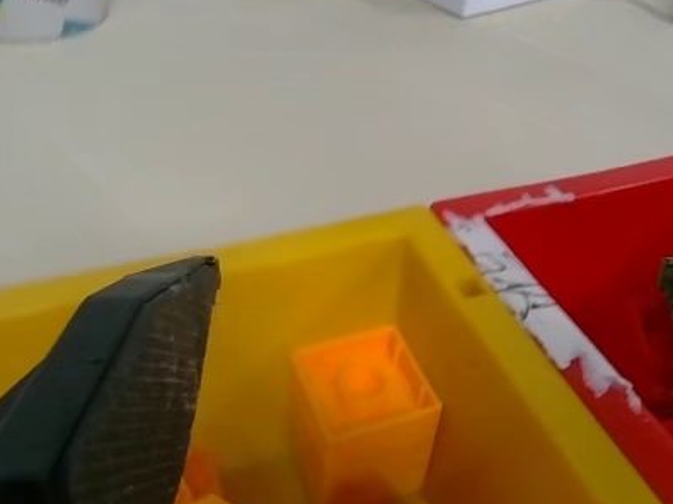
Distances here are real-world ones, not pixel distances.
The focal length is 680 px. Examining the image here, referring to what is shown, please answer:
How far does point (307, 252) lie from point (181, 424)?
0.287 feet

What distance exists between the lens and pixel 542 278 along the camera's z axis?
205 millimetres

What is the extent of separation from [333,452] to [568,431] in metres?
0.060

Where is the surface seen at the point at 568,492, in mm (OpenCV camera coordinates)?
(45, 46, 128)

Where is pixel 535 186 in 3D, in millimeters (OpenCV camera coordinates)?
(59, -19, 196)

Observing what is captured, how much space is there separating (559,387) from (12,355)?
0.387ft

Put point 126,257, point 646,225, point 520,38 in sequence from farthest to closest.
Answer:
point 520,38
point 126,257
point 646,225

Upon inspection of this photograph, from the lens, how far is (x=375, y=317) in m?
0.187

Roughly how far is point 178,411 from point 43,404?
24mm

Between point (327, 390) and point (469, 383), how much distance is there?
4.0 cm

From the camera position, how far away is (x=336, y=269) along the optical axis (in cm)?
17.5

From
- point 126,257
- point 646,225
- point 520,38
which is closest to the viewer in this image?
point 646,225

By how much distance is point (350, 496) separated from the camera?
0.181 meters

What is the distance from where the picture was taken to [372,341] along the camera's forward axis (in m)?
0.188

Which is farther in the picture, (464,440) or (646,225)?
(646,225)

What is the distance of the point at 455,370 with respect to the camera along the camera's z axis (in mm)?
162

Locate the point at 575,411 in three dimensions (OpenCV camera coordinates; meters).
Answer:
(0.048, 0.032, 0.135)

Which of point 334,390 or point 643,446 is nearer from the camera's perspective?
point 643,446

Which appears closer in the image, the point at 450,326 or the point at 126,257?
the point at 450,326

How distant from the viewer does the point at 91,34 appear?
0.433 metres

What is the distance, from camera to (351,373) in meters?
0.182

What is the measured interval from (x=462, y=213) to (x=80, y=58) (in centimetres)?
30.9

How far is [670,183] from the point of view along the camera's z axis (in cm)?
20.7
